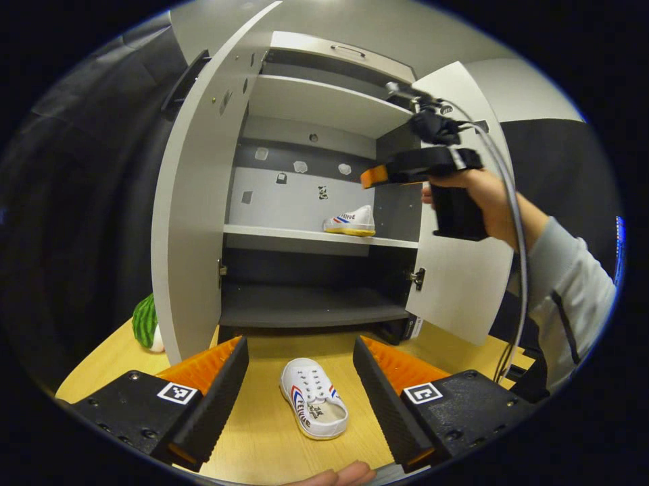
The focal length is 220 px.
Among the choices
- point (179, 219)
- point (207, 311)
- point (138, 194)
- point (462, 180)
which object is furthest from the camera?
point (138, 194)

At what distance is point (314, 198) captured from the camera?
27.04 inches

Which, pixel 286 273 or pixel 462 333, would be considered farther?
pixel 286 273

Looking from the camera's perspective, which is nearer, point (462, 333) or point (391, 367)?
point (391, 367)

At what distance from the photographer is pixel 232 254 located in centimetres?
58.8

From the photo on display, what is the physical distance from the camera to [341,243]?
2.255 feet

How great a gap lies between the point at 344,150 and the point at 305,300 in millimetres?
556

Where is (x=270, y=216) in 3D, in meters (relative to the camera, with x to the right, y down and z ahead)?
(-0.169, -0.096, 0.654)

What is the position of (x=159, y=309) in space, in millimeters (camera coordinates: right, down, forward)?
(-116, 54, 114)

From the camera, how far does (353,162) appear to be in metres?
0.70

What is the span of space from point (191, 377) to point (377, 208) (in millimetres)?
721

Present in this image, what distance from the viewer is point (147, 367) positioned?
0.25 metres

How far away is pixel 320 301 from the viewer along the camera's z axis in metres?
0.51

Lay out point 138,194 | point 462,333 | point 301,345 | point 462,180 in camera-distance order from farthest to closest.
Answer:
point 138,194
point 301,345
point 462,333
point 462,180

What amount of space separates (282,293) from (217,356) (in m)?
0.44

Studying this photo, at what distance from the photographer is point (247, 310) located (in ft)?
1.32

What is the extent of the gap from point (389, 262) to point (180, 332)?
0.57m

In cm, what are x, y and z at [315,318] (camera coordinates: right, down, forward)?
(-1.6, 17.4, 41.4)

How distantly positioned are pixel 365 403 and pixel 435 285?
1.025 ft

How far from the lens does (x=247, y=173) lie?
1.957 ft

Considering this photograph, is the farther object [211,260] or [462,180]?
[211,260]

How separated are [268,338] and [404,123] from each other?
0.81m

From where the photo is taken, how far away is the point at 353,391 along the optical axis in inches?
12.63
